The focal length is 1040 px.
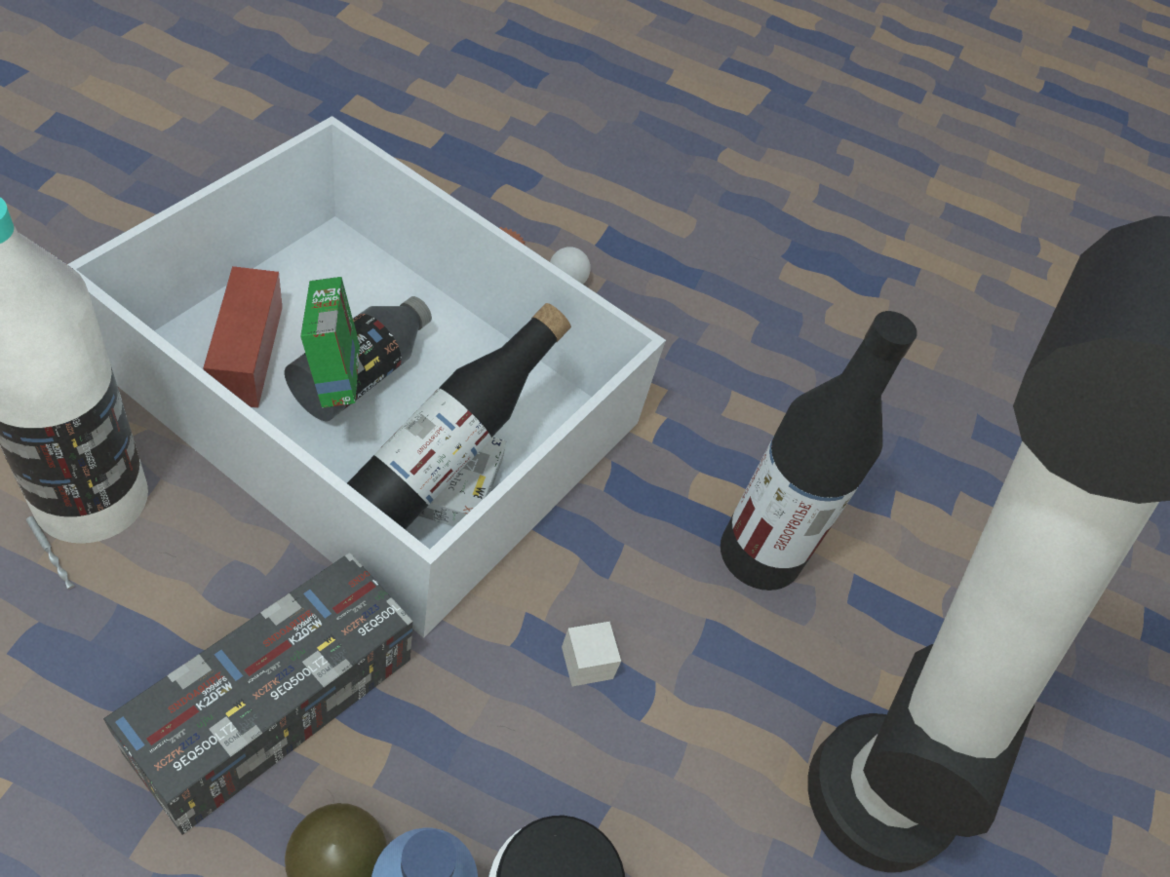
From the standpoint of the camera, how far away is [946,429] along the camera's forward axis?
1061mm

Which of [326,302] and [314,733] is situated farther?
[326,302]

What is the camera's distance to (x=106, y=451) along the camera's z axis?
2.525 feet

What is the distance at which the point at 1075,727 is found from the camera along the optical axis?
2.899ft

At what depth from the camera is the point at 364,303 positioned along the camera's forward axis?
1.03m

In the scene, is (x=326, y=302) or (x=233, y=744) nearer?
(x=233, y=744)

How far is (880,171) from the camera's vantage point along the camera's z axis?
1300 mm

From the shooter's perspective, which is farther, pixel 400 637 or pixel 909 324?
pixel 400 637

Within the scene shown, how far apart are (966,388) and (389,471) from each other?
62.8cm

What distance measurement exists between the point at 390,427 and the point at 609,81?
61.4 centimetres

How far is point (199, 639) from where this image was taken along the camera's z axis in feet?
2.63

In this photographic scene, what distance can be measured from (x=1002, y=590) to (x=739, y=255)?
679 millimetres

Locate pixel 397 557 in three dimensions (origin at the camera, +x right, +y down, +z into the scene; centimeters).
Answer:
(-13.8, 8.8, 76.9)

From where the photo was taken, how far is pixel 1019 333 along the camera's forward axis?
3.822 ft

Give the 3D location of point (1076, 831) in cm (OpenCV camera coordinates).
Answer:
(39.0, 31.2, 82.8)

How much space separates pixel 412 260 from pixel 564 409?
0.23 metres

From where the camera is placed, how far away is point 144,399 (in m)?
0.90
